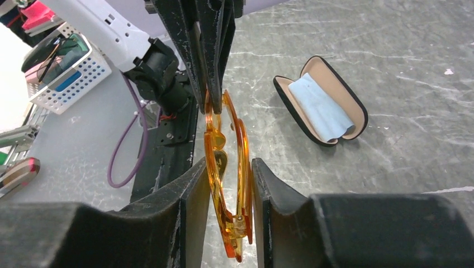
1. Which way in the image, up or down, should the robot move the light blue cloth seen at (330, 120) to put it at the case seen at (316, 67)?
Up.
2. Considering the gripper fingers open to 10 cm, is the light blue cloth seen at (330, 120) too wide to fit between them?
No.
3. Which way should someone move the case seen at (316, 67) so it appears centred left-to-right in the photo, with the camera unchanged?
Left.
